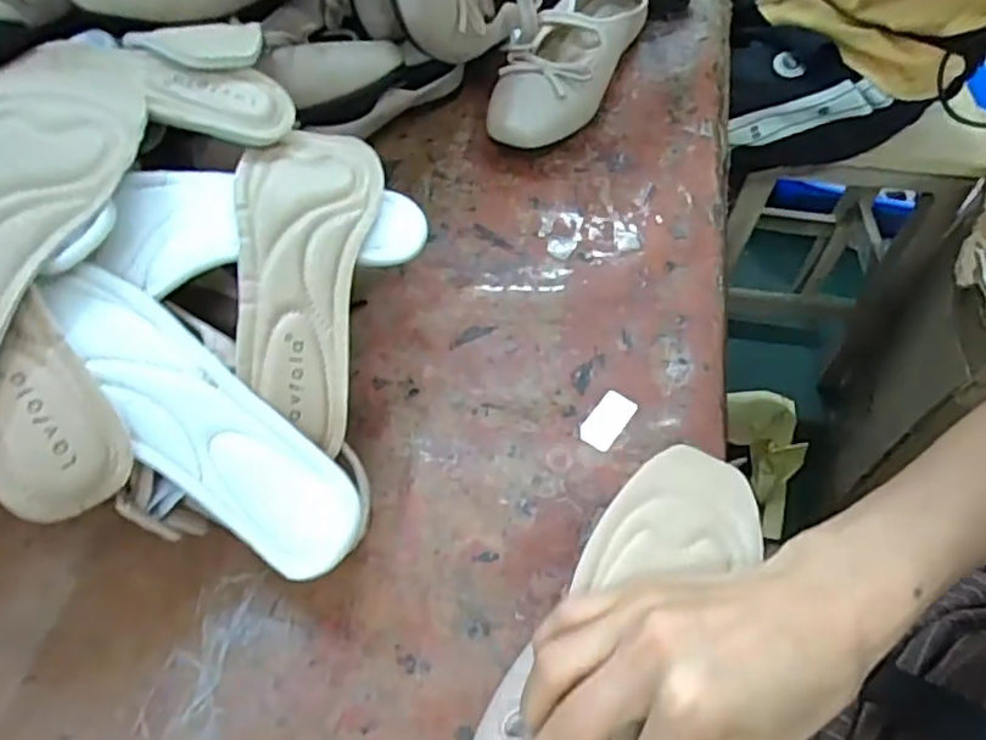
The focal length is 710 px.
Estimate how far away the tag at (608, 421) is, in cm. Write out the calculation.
Edge pixels: (625, 396), (588, 444)
Actual span ≈ 3.7 cm
Span in the image = sqrt((625 - 588)^2 + (444 - 396)^2) = 61 px
Depth = focal length * actual span / span in the image = 710 * 3.7 / 61 = 43.1 cm
